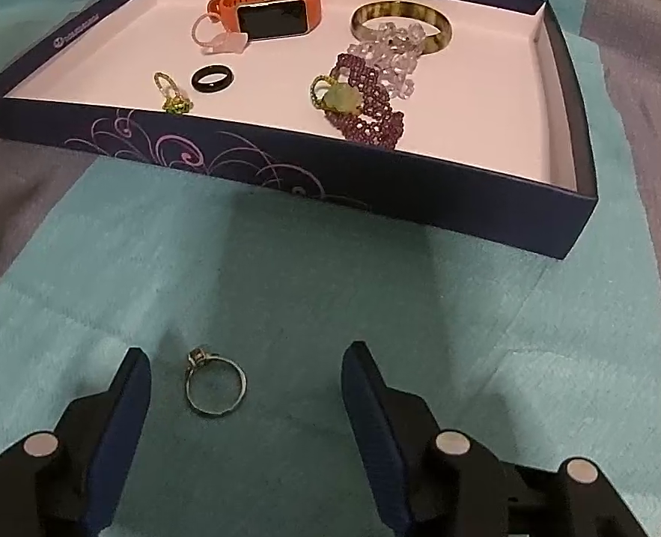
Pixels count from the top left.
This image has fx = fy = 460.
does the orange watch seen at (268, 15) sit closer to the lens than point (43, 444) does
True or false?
False.

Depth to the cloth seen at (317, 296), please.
Estimated at 148 mm.

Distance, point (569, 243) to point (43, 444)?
Estimated: 163 mm.

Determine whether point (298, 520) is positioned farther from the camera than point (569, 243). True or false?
False.

